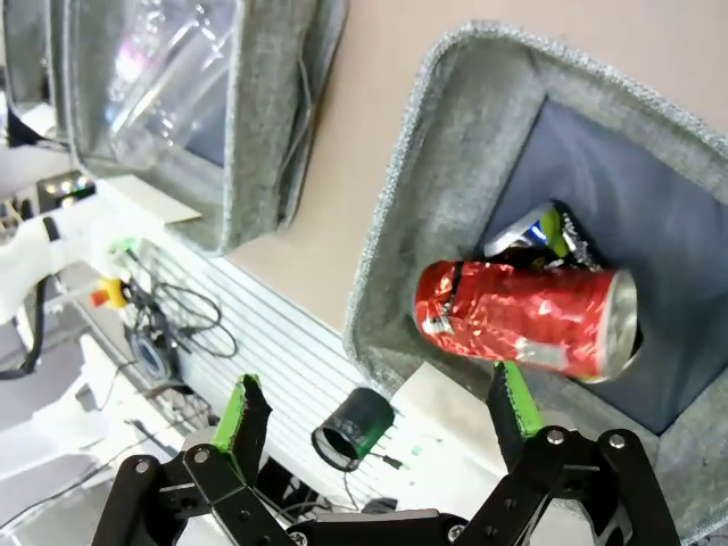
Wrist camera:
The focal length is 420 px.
Q: Tell me if the can seen at (564, 321) would slide into a 10 centimetres opening without touching the sides. Return a boolean.
A: True
Q: What depth would a depth sensor at the camera report for the can seen at (564, 321)? (Unit: cm) Round it.
A: Around 18 centimetres.
